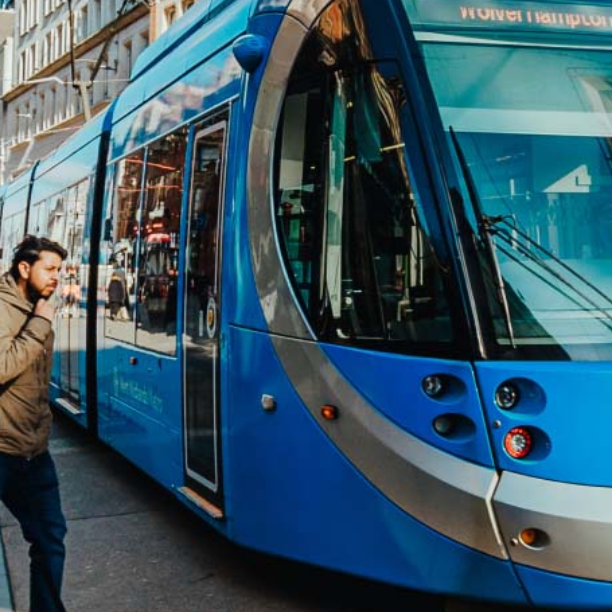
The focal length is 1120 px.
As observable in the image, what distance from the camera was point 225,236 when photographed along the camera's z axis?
5677 mm

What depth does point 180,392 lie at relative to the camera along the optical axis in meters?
6.40

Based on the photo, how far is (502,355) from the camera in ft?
13.9

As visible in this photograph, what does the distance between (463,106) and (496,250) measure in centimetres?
65

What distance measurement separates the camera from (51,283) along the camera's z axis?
452 cm

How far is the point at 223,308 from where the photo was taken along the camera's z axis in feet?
18.6

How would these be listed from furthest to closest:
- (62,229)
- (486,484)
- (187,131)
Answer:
(62,229) > (187,131) > (486,484)

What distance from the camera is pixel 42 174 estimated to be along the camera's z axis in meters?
13.2

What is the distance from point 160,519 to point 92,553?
85 centimetres

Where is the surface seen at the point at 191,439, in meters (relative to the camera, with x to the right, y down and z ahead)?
(-0.62, 0.72, 6.18)

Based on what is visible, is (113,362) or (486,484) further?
(113,362)

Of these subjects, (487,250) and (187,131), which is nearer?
(487,250)

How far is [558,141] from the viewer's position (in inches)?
180

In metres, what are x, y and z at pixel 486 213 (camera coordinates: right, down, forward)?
(0.72, -0.37, 4.42)

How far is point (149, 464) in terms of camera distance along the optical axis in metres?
7.19

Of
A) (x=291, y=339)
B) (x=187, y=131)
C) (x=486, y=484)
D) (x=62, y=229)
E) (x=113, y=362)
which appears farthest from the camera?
(x=62, y=229)

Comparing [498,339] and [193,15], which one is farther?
[193,15]

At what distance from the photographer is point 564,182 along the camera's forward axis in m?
4.53

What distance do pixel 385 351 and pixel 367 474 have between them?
19.7 inches

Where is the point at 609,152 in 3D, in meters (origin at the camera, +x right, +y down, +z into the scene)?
(1.28, -0.65, 4.61)

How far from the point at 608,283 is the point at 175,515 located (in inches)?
156

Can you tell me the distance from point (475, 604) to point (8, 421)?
1.97 meters

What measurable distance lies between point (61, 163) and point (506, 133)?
26.2 feet
